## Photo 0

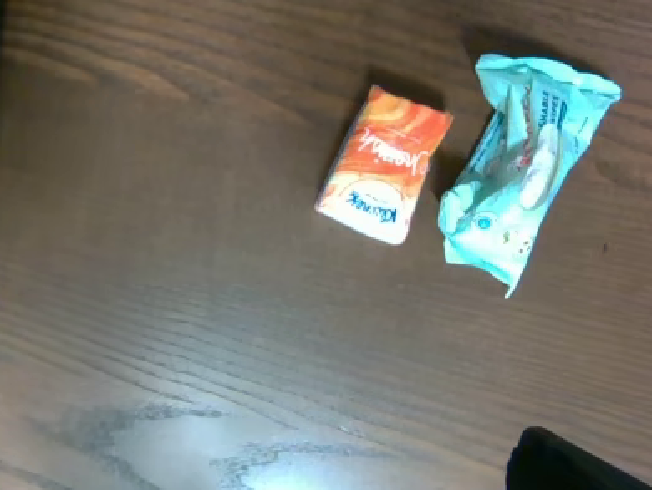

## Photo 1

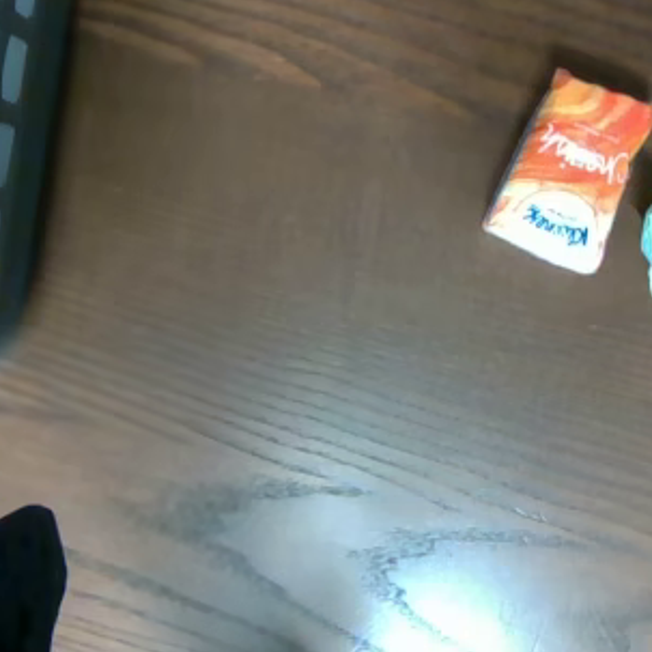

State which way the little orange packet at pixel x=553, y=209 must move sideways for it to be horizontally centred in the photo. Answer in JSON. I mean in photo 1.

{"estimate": "left"}

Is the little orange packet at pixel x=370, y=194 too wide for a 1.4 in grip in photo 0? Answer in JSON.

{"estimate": true}

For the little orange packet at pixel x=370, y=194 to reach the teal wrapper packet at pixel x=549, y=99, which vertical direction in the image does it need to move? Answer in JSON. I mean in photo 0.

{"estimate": "up"}

